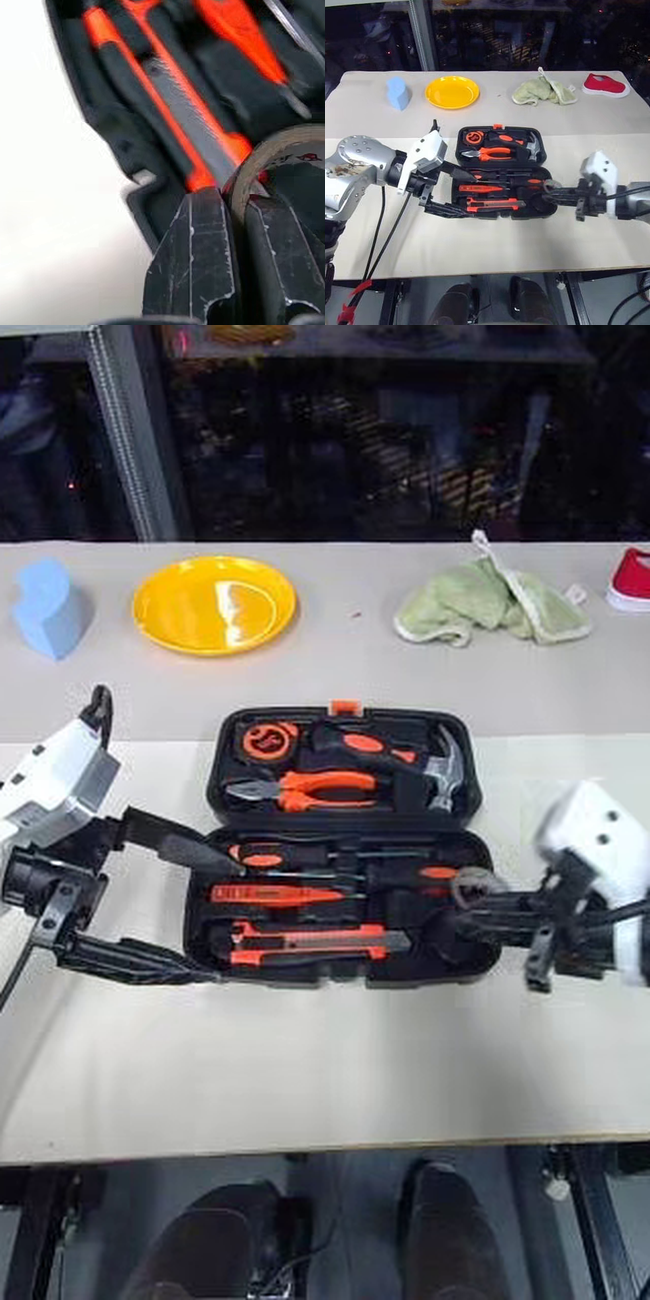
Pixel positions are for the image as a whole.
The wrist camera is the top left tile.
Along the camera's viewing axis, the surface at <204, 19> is 21.7 cm out.
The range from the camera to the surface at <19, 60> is 24.8 cm.
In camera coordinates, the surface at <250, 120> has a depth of 18.1 cm.
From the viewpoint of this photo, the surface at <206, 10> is 21.1 cm away.
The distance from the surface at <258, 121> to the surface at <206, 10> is 6.5 cm.
